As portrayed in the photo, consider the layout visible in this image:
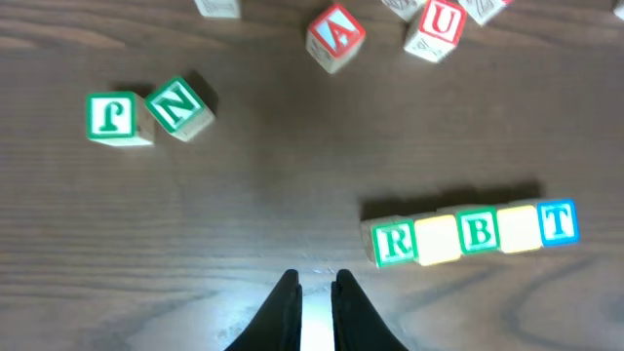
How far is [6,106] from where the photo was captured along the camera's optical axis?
0.222 meters

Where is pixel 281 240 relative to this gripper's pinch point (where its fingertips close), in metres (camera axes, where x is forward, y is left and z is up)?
(0.141, 0.024, -0.014)

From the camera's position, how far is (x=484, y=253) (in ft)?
0.827

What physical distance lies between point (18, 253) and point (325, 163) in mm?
225

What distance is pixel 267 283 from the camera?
0.234 metres

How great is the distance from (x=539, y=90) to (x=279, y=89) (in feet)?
0.713

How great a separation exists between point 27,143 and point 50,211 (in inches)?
1.99

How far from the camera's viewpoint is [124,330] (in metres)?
0.222

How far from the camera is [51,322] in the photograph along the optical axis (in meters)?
0.218

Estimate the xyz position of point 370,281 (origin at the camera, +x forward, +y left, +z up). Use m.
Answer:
(0.242, -0.043, -0.080)

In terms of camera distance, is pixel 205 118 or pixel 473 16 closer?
pixel 205 118

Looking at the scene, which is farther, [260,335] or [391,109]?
[391,109]

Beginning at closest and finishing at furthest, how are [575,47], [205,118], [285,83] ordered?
[205,118]
[285,83]
[575,47]

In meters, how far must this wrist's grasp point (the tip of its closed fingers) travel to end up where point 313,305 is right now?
0.155

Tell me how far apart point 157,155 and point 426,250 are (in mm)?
203

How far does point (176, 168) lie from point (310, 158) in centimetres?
9.9

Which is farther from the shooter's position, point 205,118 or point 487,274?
point 487,274

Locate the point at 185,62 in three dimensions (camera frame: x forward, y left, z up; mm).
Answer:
(236, 96, 85)

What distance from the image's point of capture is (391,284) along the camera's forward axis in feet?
0.798

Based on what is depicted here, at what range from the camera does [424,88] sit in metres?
0.253

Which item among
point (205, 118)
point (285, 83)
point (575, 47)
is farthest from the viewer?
point (575, 47)

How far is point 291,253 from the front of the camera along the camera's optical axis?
0.237 meters

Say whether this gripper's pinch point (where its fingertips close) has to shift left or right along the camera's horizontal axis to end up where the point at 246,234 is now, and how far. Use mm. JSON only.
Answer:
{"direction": "left", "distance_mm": 49}

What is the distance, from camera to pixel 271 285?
0.234m

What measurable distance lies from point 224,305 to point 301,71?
18.4 cm

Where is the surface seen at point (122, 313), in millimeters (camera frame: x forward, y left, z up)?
(223, 136, -98)

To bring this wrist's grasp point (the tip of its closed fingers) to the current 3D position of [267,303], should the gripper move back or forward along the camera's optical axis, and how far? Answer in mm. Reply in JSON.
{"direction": "back", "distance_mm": 22}
